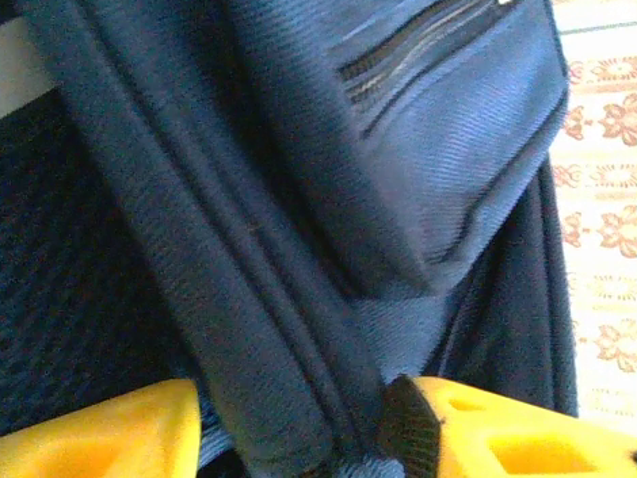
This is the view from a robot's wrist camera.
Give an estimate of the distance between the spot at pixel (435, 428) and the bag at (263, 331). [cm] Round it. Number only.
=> 3
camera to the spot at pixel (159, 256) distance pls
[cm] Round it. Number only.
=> 8
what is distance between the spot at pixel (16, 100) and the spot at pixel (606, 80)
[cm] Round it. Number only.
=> 76
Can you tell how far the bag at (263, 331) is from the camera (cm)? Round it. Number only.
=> 8
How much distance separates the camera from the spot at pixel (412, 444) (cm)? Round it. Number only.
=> 9
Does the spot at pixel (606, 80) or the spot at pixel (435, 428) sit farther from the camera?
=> spot at pixel (606, 80)
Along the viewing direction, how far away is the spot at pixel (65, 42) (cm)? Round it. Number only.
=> 7
